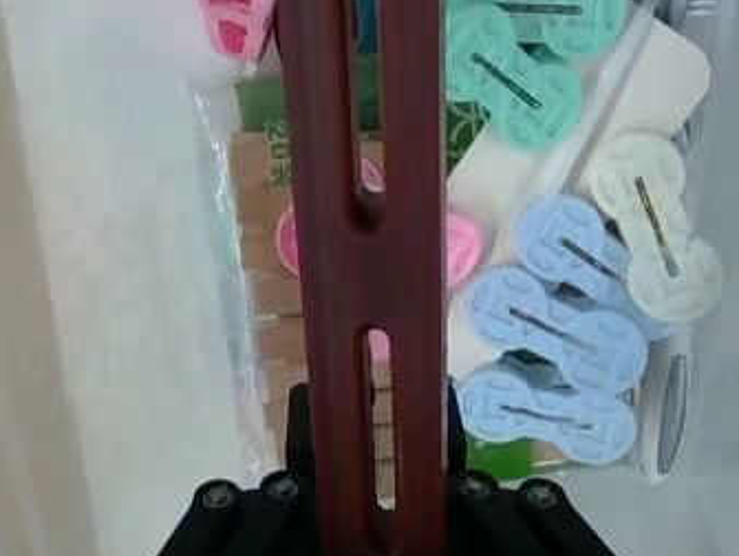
Give me the depth of the point at (x=243, y=118). [centimetres] Leave out the unit.
=> 26.2
Give an estimate of the distance between the point at (x=239, y=5) and the point at (x=618, y=471). [centimetres] Leave out the unit.
=> 20.8
How far away does the point at (x=614, y=261) sit from the point where this was shot? [centimetres] Leave out the unit.
=> 25.8
Which is nearer to the camera, would you say: the point at (x=479, y=51) or the point at (x=713, y=426)?
=> point at (x=479, y=51)
